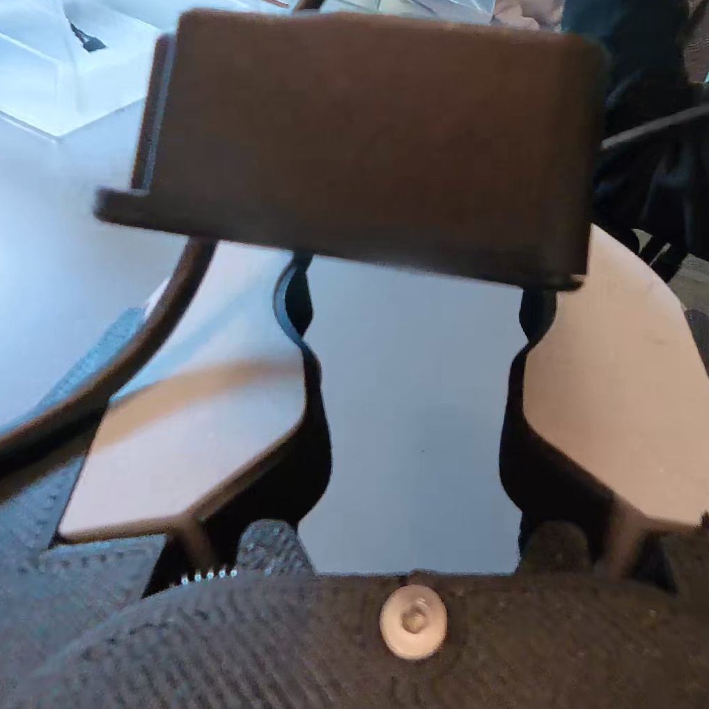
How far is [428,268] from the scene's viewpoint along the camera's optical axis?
59 mm

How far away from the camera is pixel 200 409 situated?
8.0 centimetres

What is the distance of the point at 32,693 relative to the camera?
0.182 feet

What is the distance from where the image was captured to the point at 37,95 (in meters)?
0.31

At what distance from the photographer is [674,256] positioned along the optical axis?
0.75 meters

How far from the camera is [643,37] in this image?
339 mm

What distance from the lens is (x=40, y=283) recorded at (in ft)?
0.86

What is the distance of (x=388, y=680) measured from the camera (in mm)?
53

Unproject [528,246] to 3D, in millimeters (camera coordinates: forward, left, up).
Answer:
(54, -18, 11)

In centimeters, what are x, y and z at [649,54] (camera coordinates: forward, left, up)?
(35.0, -21.6, 22.0)

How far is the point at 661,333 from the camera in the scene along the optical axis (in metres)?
0.08
